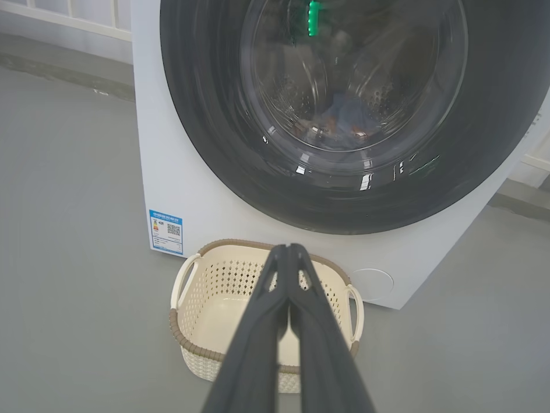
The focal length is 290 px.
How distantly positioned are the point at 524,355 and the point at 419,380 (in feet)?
1.016

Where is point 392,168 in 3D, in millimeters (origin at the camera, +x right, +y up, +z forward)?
(181, 57, 423)

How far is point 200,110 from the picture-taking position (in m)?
0.405

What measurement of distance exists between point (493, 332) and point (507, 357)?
0.202ft

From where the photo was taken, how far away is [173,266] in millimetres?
635

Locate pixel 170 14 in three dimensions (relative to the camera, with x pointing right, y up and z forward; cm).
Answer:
(-12.6, 23.1, 34.1)

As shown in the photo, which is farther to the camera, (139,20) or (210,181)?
(210,181)

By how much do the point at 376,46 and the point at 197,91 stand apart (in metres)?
0.252

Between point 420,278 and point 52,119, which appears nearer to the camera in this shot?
point 420,278

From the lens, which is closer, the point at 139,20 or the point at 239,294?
the point at 139,20

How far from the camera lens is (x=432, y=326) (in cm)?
62.2

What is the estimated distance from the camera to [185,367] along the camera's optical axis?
0.483 metres

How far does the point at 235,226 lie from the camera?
554mm

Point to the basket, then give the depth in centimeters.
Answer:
(198, 300), 53.1 centimeters

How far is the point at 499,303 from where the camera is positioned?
0.720 metres

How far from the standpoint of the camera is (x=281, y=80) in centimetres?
42.0

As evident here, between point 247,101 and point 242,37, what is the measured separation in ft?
0.280

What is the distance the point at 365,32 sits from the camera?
0.363 metres
